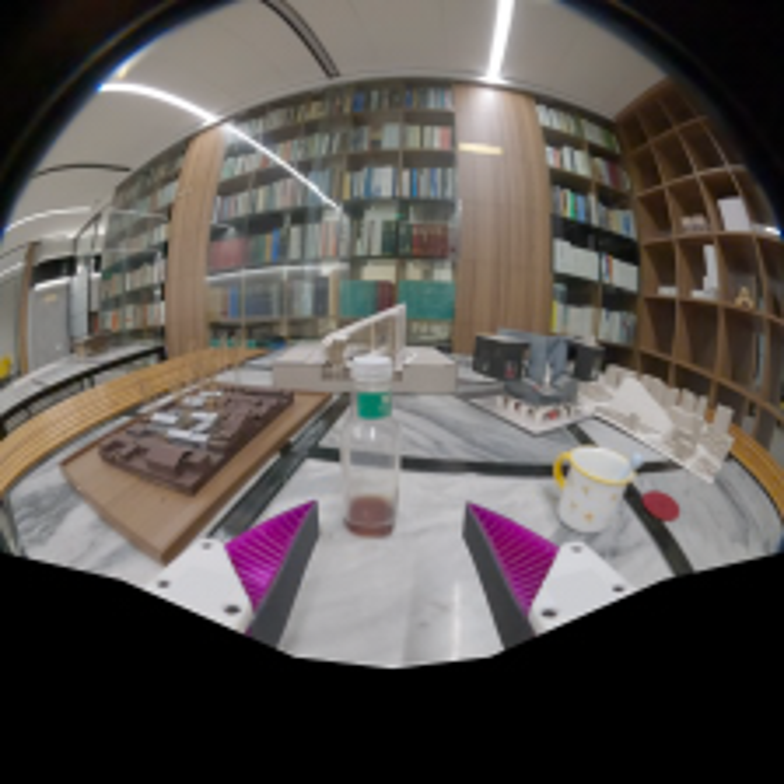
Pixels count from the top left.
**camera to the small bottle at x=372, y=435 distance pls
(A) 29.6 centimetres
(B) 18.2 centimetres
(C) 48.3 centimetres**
(A) 29.6 centimetres

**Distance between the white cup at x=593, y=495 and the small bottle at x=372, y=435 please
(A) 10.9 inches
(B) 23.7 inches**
(A) 10.9 inches

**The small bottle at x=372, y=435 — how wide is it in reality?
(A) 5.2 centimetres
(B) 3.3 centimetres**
(A) 5.2 centimetres

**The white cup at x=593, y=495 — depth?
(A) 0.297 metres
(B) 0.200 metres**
(A) 0.297 metres

